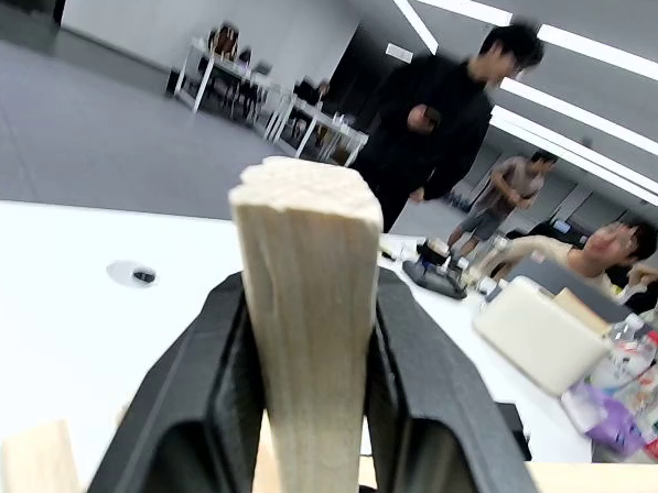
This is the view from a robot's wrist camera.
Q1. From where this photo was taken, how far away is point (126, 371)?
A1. Estimated at 29.2 cm.

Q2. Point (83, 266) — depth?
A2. Close to 36.1 cm.

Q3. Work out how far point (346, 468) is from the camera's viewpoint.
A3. 8.5 cm or so.

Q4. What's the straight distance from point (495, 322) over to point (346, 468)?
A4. It's about 81.2 cm.

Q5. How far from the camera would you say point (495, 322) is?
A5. Maybe 78.4 cm.

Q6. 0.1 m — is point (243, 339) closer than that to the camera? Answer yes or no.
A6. yes

